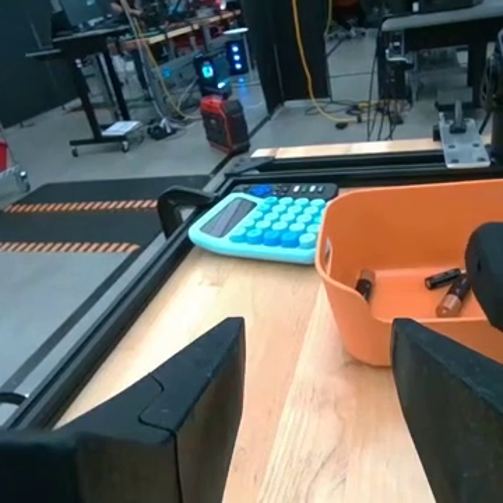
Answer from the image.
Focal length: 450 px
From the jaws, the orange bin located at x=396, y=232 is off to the right as seen in the photo.
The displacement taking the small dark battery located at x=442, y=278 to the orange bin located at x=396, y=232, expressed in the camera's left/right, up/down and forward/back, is 3.6 centimeters left, 3.9 centimeters up and 1.1 centimeters forward.
